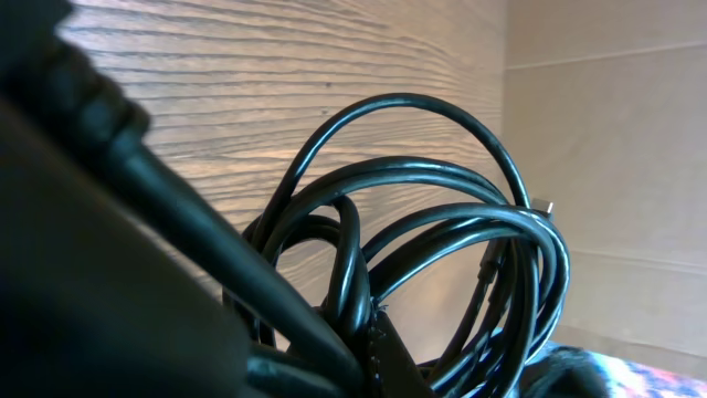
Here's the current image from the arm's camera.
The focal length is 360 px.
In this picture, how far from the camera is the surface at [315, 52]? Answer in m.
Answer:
approx. 0.290 metres
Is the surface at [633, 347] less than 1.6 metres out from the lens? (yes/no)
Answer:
yes
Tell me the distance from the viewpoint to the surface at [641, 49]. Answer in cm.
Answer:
approx. 64.0 centimetres
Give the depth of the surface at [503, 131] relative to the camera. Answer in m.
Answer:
approx. 0.796 metres
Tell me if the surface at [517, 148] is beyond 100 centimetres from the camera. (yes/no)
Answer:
no
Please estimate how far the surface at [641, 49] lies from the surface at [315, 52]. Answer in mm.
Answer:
approx. 668 millimetres
